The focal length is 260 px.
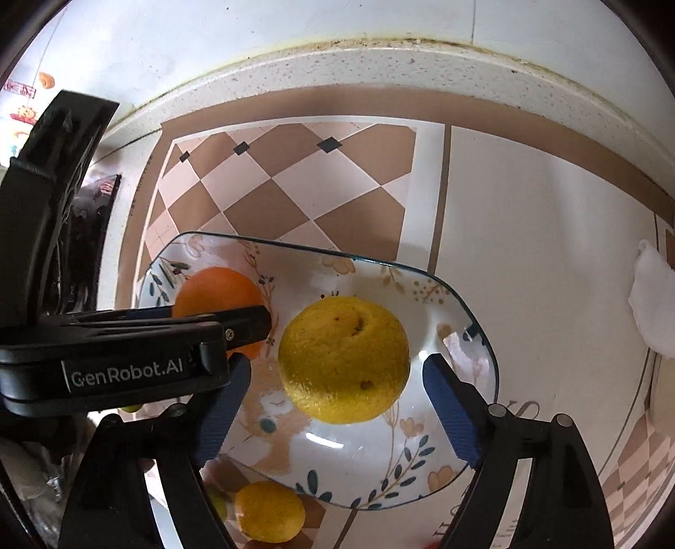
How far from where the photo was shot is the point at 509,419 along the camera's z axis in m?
0.06

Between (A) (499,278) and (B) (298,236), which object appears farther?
(B) (298,236)

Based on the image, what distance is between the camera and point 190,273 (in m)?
0.19

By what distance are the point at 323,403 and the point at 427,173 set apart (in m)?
0.15

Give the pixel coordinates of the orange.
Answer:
(214,291)

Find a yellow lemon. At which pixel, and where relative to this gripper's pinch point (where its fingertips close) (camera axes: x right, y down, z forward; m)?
(343,359), offset (0.002, -0.010, -0.035)

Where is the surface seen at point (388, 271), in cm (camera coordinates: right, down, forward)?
(2.6, -0.8, 12.9)

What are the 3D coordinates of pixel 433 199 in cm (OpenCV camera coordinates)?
(6.1, -5.5, 14.9)

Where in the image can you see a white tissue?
(651, 308)

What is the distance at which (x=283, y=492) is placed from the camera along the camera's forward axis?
0.15m

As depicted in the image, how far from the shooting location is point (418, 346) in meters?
0.14

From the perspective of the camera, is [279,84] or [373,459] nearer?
[373,459]

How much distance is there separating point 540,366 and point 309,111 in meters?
0.25

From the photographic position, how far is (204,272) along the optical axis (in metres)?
0.14

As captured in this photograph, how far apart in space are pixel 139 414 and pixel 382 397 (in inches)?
12.57

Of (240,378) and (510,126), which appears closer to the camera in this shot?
(240,378)

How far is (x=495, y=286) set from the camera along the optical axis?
13.6 centimetres

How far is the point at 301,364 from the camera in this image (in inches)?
3.88

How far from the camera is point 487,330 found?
136 mm

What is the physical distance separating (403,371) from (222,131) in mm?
253
